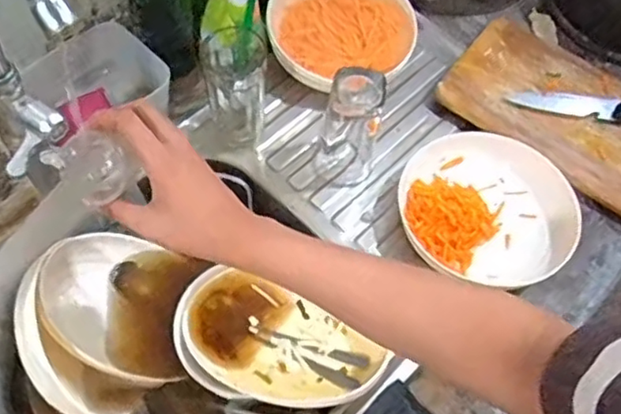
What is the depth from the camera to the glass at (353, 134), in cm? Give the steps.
Edge pixels: (363, 68), (336, 185)
Real span across the line of sight ≈ 13.3 cm
Span in the image = √((363 - 336)² + (185 - 68)²) = 120 px
Focal length ≈ 620 px
Depth = focal length · real span / span in the image = 620 · 13.3 / 120 = 68.7 cm
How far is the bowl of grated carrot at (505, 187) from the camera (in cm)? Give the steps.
Edge pixels: (399, 210), (581, 210)
Real span across the line of sight ≈ 20.3 cm
Span in the image = 581 - 399 = 182 px
Depth = focal length · real span / span in the image = 620 · 20.3 / 182 = 69.2 cm
